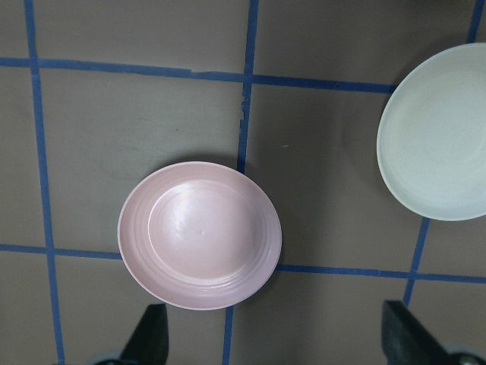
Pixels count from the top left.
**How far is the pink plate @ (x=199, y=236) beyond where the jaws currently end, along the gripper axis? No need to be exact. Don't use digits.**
Twenty-nine centimetres.

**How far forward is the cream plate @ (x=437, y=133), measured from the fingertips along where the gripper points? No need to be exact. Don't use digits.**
Twenty-seven centimetres.

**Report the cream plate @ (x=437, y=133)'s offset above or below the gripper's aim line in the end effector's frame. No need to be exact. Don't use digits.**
Up nine centimetres.

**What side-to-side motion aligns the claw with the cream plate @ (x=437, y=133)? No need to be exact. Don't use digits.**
Right twenty-one centimetres.

